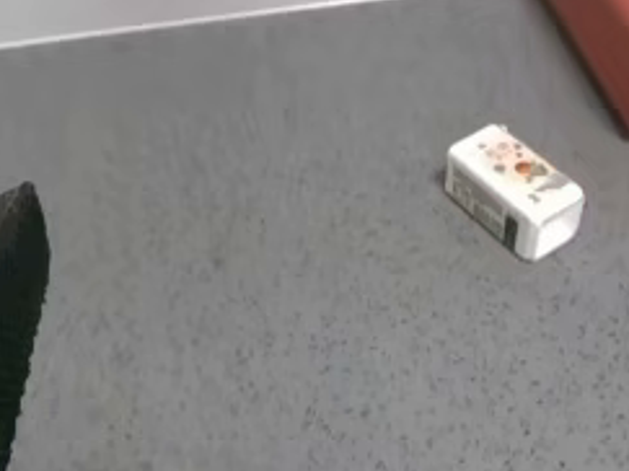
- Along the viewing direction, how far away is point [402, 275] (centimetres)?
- about 51.0 centimetres
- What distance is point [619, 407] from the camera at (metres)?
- about 0.439 metres
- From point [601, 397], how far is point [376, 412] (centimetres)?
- about 11.9 centimetres
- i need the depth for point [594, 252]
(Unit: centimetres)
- about 51.2 centimetres
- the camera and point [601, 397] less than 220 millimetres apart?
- no
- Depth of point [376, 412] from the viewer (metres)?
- about 0.447 metres
